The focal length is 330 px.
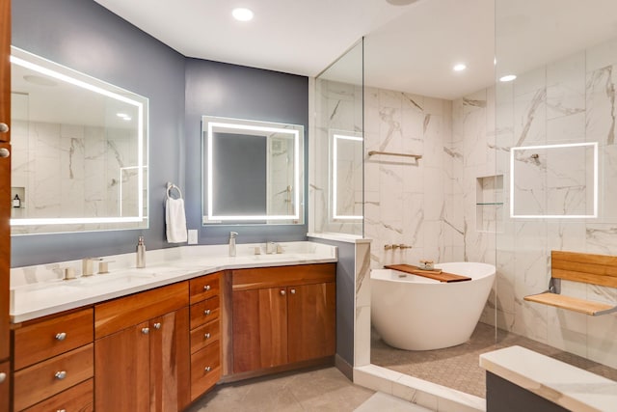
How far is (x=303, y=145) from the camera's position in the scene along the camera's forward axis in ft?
10.5

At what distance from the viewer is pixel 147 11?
2.17 metres

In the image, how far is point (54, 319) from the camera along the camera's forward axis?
1.36 metres

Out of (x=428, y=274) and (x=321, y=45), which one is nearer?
(x=321, y=45)

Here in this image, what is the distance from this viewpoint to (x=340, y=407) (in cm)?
216

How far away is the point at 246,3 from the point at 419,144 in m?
2.60

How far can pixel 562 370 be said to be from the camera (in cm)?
96

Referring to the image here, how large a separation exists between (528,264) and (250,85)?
2569mm

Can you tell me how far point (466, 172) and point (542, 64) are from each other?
226cm

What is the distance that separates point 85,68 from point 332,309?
7.89 ft

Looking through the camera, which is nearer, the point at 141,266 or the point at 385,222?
the point at 141,266

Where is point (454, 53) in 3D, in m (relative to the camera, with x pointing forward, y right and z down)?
(2.90, 1.28, -1.34)

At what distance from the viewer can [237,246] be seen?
9.62 feet

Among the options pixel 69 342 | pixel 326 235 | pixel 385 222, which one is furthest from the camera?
pixel 385 222

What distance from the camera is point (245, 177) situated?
298 cm

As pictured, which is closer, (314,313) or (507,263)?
(507,263)

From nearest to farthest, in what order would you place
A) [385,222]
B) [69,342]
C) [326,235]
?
[69,342], [326,235], [385,222]

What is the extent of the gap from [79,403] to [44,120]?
1457 mm

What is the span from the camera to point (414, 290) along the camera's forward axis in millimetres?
2738

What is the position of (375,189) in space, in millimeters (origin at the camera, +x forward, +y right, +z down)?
(3697, 750, -183)

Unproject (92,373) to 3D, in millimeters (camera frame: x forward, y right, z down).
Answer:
(1495, -979, 759)

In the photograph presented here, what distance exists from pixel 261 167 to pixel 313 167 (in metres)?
0.52

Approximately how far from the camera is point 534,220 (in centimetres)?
187
